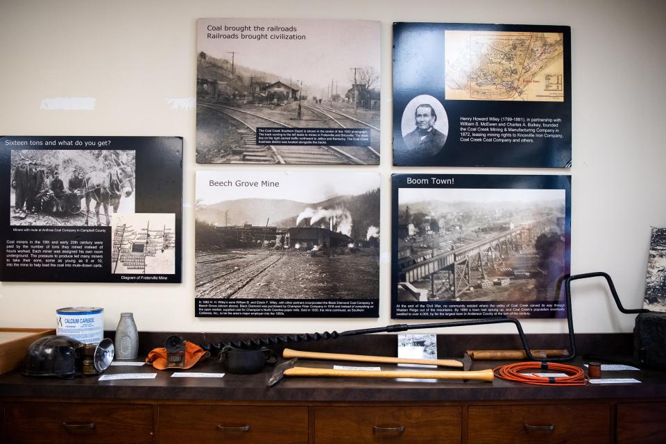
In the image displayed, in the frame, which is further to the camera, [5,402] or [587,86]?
[587,86]

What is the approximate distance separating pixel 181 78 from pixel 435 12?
4.92 ft

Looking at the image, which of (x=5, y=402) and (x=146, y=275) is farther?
(x=146, y=275)

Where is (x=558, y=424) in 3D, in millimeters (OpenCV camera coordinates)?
(1031, 930, 2002)

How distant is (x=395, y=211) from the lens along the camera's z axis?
2467 millimetres

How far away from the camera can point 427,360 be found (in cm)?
227

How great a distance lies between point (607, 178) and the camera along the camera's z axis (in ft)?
8.29

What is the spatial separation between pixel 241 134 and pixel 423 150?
1.03 meters

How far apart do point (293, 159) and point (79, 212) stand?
1240 mm

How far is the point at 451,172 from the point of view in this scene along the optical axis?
8.16 feet

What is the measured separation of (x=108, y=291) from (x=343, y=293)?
1327mm

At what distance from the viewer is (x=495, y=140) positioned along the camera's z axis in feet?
8.12

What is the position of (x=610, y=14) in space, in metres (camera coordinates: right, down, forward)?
(1.61, -1.20, 2.53)

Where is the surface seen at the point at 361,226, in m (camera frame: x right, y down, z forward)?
(0.16, 0.03, 2.46)

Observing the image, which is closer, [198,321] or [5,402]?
[5,402]

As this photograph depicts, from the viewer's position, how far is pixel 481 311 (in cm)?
246

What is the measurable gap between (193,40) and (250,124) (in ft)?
1.91

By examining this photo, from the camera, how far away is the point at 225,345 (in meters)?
2.32

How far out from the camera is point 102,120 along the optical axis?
97.9 inches

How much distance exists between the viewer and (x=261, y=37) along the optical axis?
246 cm

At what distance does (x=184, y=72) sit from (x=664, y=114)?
2.78m
